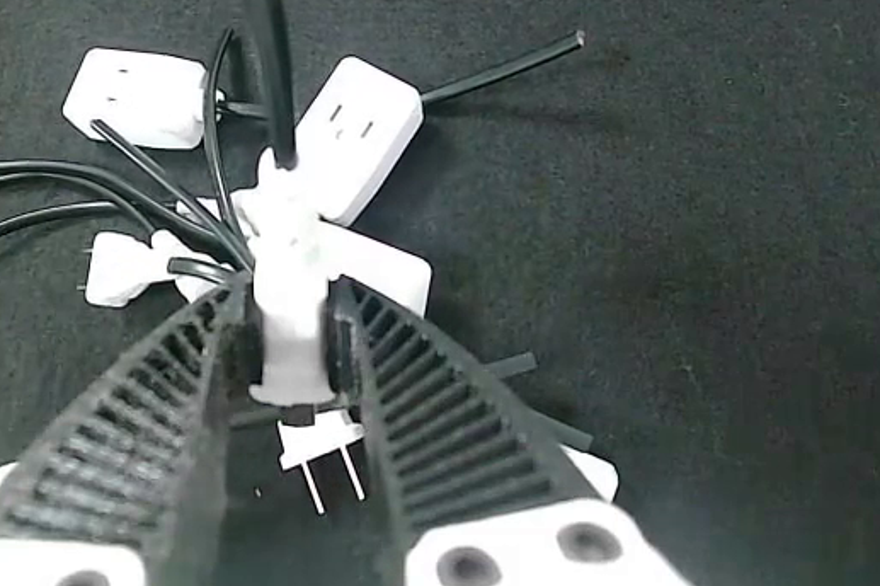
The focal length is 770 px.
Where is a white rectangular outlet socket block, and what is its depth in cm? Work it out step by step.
Pixel: (365, 114)
Edges: (306, 111), (391, 168)
Span in pixels = sqrt((391 - 306)**2 + (168 - 111)**2) = 102 px
Real span ~ 3.3 cm
Distance from the camera = focal length * real span / span in pixels = 770 * 3.3 / 102 = 24.9 cm
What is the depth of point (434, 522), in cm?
8.3
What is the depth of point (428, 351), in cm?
11.2
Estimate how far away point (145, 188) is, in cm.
27.7
